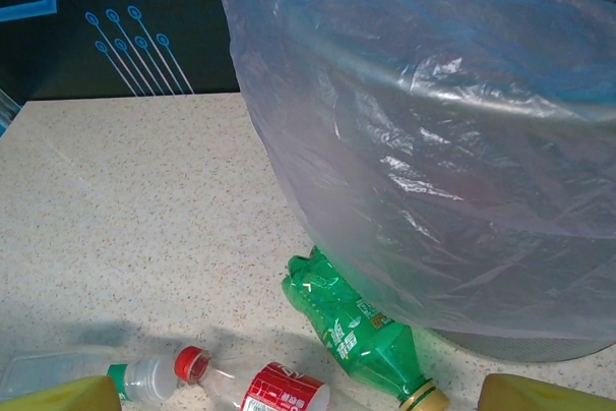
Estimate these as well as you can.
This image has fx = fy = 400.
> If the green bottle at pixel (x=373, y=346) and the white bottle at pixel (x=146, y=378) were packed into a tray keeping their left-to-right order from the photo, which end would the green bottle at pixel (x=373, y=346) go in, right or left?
right
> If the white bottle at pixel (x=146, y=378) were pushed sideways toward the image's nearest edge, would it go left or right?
left
